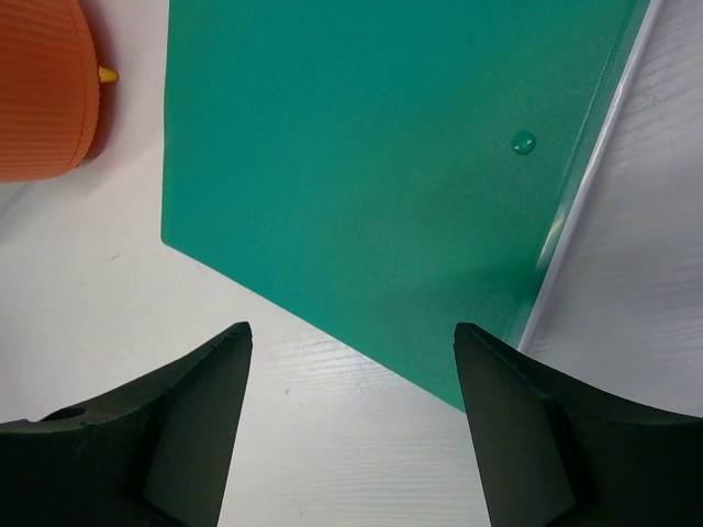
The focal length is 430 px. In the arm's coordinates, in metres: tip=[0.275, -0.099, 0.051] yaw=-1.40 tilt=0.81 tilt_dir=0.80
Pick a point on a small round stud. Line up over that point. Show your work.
Small round stud: at (524, 142)
Where the gripper would land: (416, 294)
Gap right in the image: about 0.043 m
Gap up in the image: about 0.065 m
Image right, in the arm's axes = (cos(yaw), sin(yaw)) = (cos(-1.40), sin(-1.40)) = (0.170, -0.985)
Image up, in the arm's axes = (-sin(yaw), cos(yaw)) = (0.985, 0.170)
Move = gap right * image right + gap up * image up = 0.043 * (0.170, -0.985) + 0.065 * (0.985, 0.170) = (0.071, -0.031) m
New position = tip + move = (0.275, -0.099) + (0.071, -0.031) = (0.346, -0.130) m
Distance to move = sqrt(0.071^2 + (-0.031)^2) = 0.077 m
Lined up before the move (within 0.02 m)? 0.077 >= 0.02, so no
